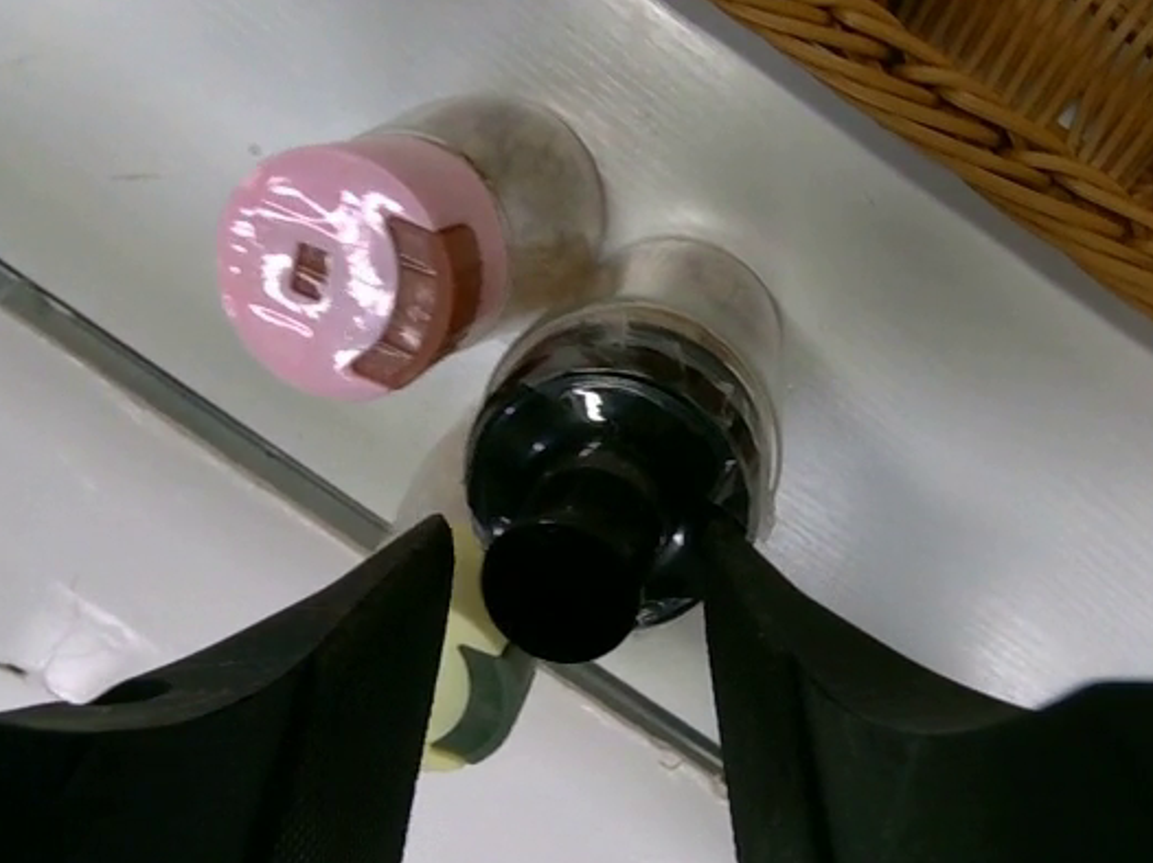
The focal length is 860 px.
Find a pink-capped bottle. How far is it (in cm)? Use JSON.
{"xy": [378, 250], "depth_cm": 15.0}
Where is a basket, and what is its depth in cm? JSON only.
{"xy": [1088, 58], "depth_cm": 20.6}
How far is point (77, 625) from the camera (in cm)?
33.1
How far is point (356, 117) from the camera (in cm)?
24.7
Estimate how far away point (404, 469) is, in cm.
28.7
